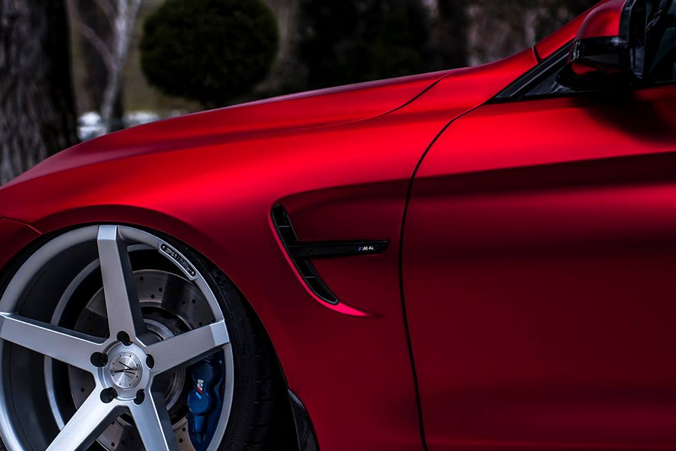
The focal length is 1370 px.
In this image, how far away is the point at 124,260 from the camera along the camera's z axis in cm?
342

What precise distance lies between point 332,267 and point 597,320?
60cm

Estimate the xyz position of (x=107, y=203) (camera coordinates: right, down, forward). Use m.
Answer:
(-0.58, -0.06, 3.39)

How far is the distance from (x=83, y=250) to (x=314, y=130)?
71 centimetres

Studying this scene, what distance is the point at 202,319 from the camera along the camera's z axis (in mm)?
3435

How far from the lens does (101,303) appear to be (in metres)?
3.59

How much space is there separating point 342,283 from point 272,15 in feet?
30.5

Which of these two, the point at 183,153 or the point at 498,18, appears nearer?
the point at 183,153

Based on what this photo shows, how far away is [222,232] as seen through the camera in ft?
10.6

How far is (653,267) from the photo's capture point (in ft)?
9.55

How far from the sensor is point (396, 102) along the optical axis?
329cm

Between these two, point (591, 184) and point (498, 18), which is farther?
point (498, 18)

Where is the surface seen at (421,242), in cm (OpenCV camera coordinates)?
(18, 4, 307)

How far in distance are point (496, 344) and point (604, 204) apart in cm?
38

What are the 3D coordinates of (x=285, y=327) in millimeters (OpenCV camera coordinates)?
(-121, 237, 3180)

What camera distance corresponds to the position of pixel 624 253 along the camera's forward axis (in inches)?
115

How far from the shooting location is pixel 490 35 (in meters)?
18.1

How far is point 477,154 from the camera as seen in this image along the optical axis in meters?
3.07

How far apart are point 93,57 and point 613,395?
36.1 metres

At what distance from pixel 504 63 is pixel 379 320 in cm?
67
